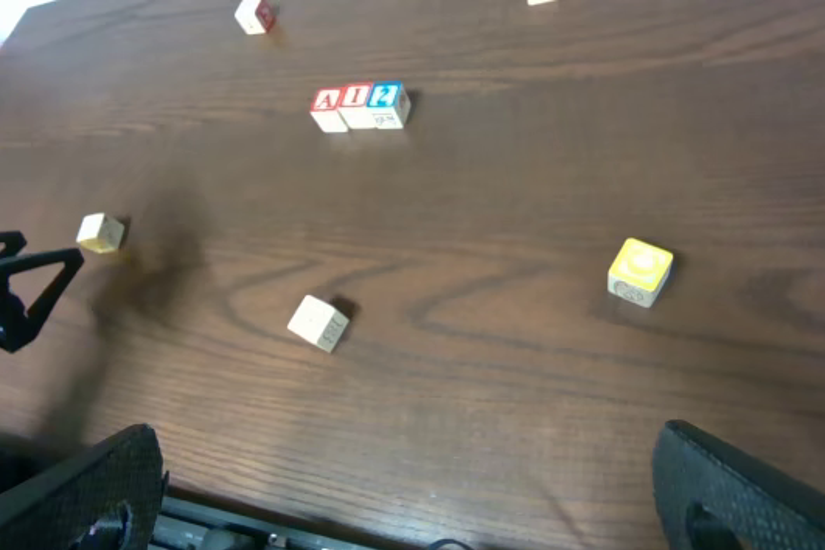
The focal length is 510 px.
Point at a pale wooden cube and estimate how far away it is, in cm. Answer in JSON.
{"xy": [101, 230], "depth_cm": 52.8}
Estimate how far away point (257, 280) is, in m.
0.463
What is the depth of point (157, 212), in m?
0.554
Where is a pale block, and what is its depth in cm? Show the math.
Position in the image: (389, 103)
Endpoints: (388, 81), (388, 128)
Span in pixels = 128 - 81 = 47 px
Actual span ≈ 4.2 cm
Depth = focal length × actual span / span in pixels = 510 × 4.2 / 47 = 45.6 cm
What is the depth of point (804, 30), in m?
0.385
